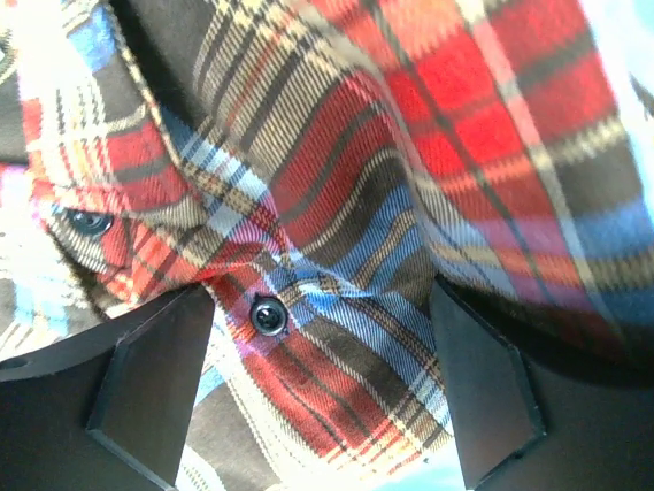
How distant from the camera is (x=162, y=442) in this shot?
10.7 cm

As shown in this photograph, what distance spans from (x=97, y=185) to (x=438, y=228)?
0.301ft

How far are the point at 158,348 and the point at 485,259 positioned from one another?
77 millimetres

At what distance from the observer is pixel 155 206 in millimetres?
123

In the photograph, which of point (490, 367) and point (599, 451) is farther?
point (490, 367)

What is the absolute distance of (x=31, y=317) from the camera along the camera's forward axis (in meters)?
0.16

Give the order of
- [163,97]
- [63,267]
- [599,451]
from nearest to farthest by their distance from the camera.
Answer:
[599,451] → [163,97] → [63,267]

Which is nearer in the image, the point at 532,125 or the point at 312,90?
the point at 532,125

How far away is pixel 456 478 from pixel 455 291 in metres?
0.09

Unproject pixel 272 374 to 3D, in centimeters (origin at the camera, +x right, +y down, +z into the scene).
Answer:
(-1.8, 4.2, 14.9)

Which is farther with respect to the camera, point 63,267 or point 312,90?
point 63,267

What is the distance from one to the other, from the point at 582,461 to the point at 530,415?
0.01m

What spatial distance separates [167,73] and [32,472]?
8.8 centimetres

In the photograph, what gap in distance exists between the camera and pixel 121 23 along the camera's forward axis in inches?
4.20

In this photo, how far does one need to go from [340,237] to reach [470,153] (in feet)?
0.16

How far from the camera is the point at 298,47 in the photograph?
9.4 cm

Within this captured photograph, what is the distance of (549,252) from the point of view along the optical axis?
3.36 inches

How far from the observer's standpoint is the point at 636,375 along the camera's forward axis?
72 millimetres

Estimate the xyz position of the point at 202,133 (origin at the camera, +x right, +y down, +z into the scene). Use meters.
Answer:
(-0.033, -0.029, 0.118)

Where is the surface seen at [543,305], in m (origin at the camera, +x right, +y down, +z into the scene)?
(0.046, 0.013, 0.095)

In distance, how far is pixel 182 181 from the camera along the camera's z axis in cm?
11.8

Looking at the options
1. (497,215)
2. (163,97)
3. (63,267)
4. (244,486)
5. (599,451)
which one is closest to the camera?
(599,451)

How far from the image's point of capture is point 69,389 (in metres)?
0.07
